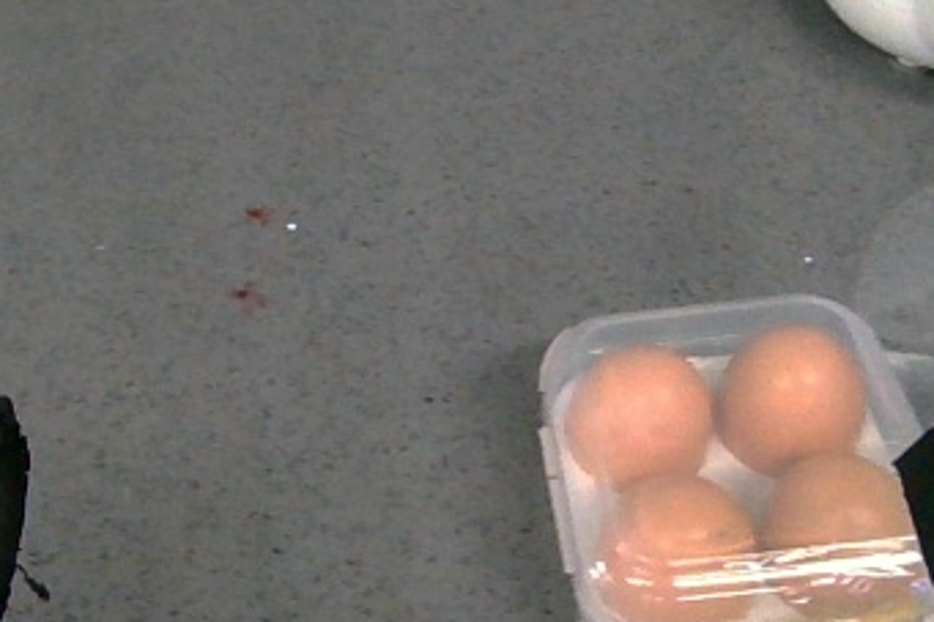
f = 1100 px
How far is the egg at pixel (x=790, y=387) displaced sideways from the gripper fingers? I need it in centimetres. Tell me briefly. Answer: Around 11.3 cm to the right.
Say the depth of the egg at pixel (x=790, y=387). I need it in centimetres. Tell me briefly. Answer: Close to 31.1 cm.
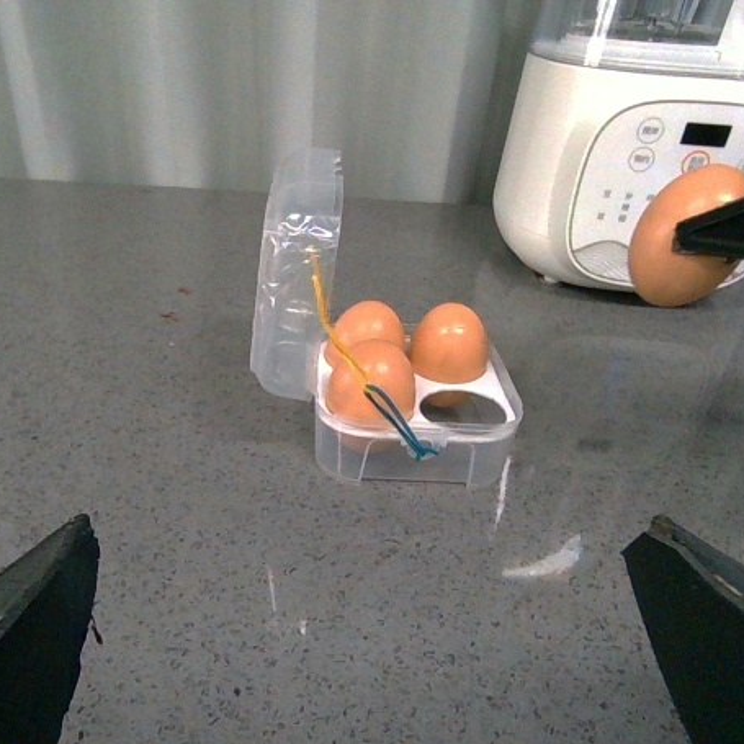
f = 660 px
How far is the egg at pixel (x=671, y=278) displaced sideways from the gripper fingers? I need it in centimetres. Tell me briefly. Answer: Around 12.9 cm to the right.
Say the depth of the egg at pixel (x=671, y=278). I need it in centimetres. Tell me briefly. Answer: Close to 24.3 cm.
